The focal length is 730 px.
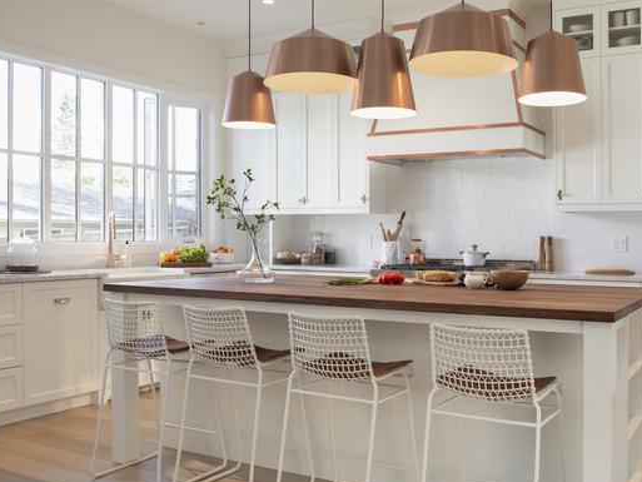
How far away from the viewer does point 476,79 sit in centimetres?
527

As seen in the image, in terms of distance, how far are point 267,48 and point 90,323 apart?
2897mm

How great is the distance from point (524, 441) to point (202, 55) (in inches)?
189

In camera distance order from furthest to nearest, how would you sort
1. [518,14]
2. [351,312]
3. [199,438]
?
[518,14], [199,438], [351,312]

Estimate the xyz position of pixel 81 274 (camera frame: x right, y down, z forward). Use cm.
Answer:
(-159, 23, 501)

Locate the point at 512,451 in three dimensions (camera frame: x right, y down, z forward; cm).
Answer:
(79, 87, 297)

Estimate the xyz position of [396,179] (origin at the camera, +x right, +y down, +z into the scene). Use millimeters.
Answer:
(646, -525, 6283)

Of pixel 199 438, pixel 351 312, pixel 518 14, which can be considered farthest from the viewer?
pixel 518 14

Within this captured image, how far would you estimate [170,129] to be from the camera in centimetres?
649

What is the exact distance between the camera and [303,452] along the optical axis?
140 inches

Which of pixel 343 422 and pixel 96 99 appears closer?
pixel 343 422

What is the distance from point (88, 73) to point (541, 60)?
3.83m

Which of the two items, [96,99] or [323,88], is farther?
[96,99]

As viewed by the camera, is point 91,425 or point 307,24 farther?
point 307,24

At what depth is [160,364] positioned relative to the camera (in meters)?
5.01

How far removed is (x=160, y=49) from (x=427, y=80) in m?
2.26

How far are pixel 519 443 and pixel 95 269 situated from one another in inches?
140

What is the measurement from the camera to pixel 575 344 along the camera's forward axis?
2.84m

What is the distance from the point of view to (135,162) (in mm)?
6186

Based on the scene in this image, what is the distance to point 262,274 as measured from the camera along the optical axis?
13.2 feet

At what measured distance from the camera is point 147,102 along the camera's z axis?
20.7ft

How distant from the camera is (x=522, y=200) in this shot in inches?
224

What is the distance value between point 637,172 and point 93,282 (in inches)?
150
